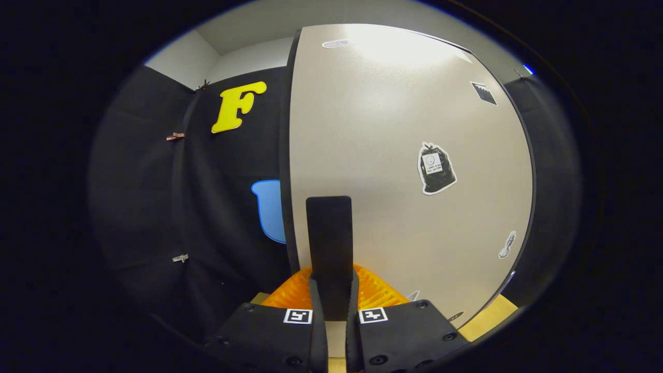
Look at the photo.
- Report the depth value at the spot at pixel (347, 69). [cm]
- approximately 14.6 cm
- Report the depth value at the spot at pixel (340, 67). [cm]
- approximately 14.7 cm
- Report the depth value at the spot at pixel (433, 278). [cm]
- approximately 14.9 cm
- Report the depth value at the spot at pixel (444, 147). [cm]
- approximately 14.1 cm
